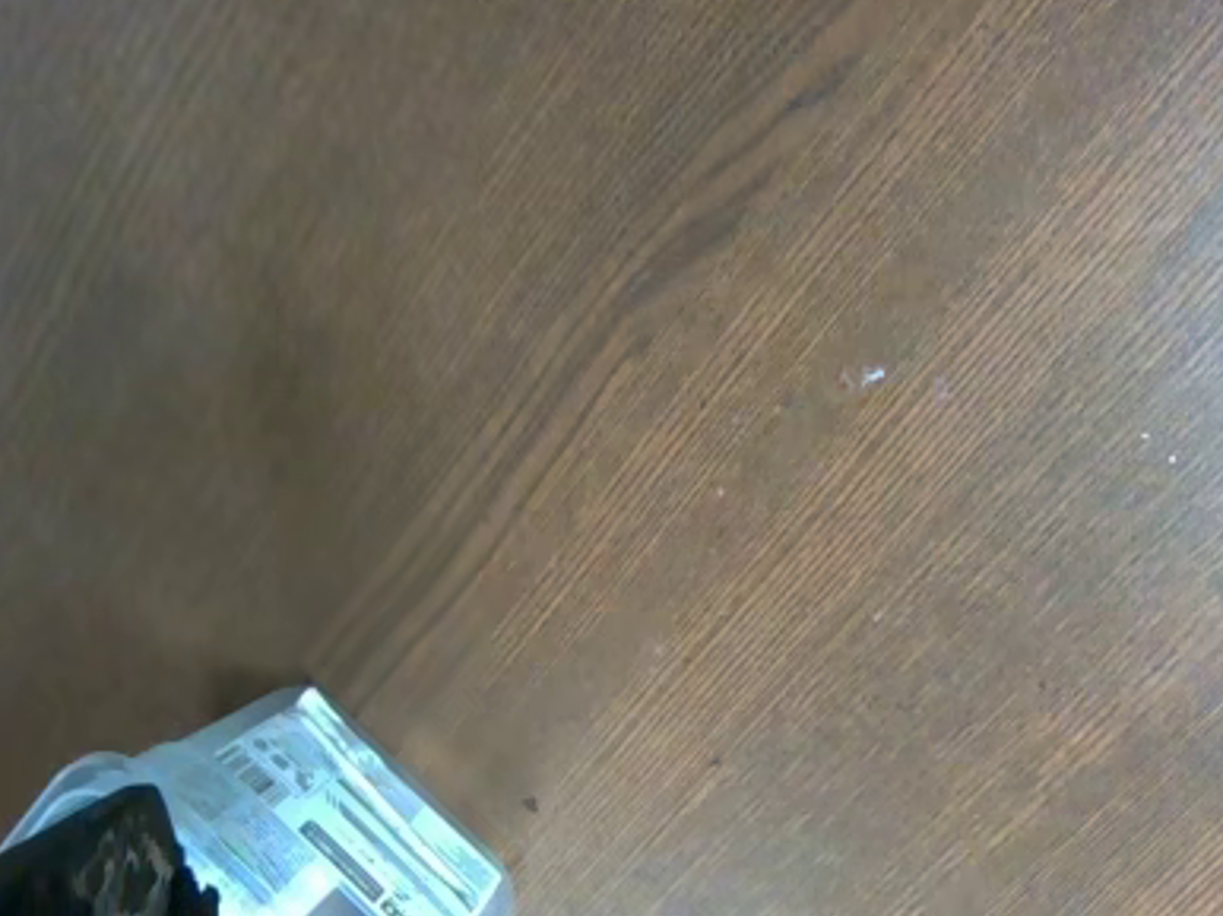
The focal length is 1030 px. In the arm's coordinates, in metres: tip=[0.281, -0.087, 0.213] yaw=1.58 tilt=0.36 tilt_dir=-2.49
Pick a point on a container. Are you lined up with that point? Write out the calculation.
Container: at (359, 885)
Where the gripper would land: (836, 481)
Gap right in the image: about -0.130 m
Gap up in the image: about -0.115 m
Image right, in the arm's axes = (cos(yaw), sin(yaw)) = (cos(1.58), sin(1.58)) = (-0.009, 1.000)
Image up, in the arm's axes = (-sin(yaw), cos(yaw)) = (-1.000, -0.009)
Move = gap right * image right + gap up * image up = -0.130 * (-0.009, 1.000) + (-0.115) * (-1.000, -0.009) = (0.116, -0.129) m
New position = tip + move = (0.281, -0.087) + (0.116, -0.129) = (0.397, -0.216) m
Distance to move = sqrt(0.116^2 + (-0.129)^2) = 0.173 m
Lined up (within 0.02 m)? 0.173 >= 0.02, so no
